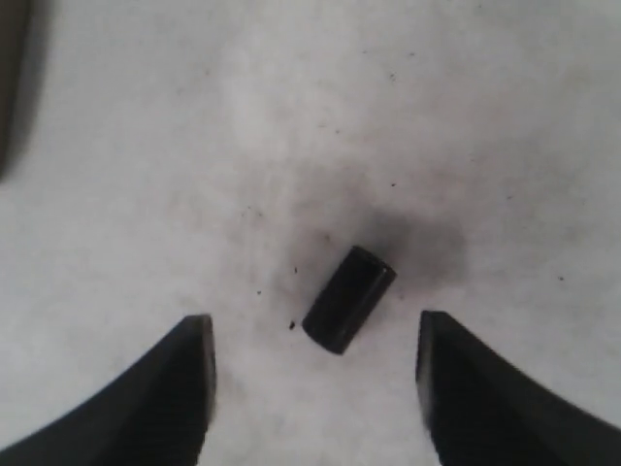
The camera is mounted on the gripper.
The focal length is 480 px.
Operator: Depth estimate for the spot at <284, 352>, please.
Robot: 17.1 centimetres, roughly.
Operator: Depth of the short black sleeve seen at <349, 298> from the viewer?
Robot: That's 15.2 centimetres.
Operator: From this vantage point, how far off is the spot at <106, 111>?
Robot: The spot at <106, 111> sits about 17.4 centimetres away.
Operator: Where along the depth axis is the spot at <210, 172>, counting from the camera?
Robot: Around 17.1 centimetres.
Operator: How far into the scene is the spot at <330, 225>, counting from the camera?
Robot: Maybe 16.6 centimetres.
Operator: How far are the spot at <106, 111> and the short black sleeve seen at <349, 298> from each other?
Robot: My estimate is 10.9 centimetres.
